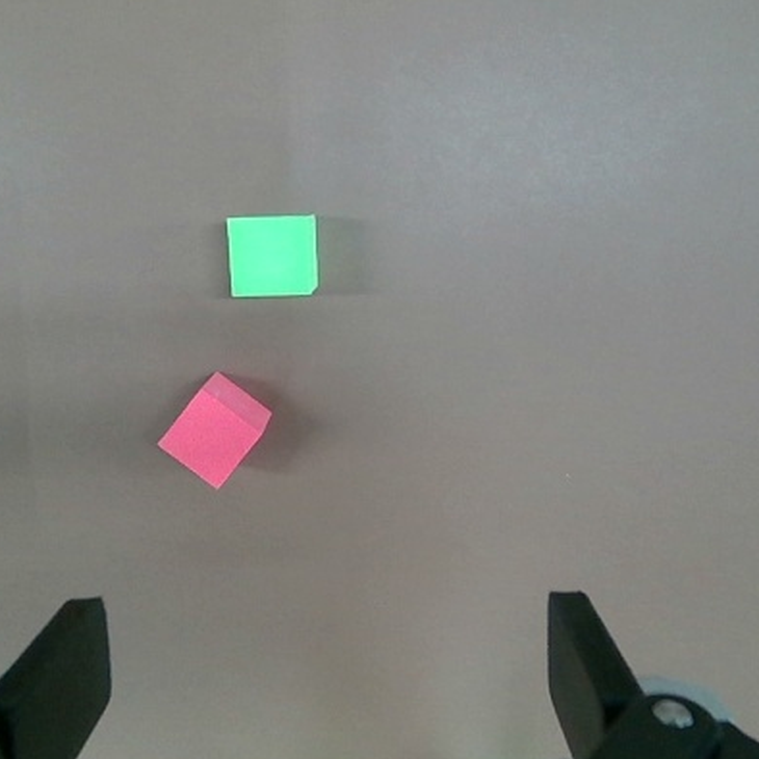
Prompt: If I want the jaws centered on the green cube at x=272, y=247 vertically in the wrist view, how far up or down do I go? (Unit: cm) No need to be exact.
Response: Up by 8 cm

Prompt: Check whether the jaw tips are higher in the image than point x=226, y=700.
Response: Yes

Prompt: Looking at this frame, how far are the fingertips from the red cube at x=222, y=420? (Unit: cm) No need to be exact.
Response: 43 cm

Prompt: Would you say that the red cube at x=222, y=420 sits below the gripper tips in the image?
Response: No

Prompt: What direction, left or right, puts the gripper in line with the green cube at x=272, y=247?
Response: Left

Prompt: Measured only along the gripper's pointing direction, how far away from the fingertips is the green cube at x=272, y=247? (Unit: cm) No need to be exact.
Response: 41 cm

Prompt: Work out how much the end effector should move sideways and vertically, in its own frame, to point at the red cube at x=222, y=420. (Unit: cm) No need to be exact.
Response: Left by 11 cm; down by 5 cm

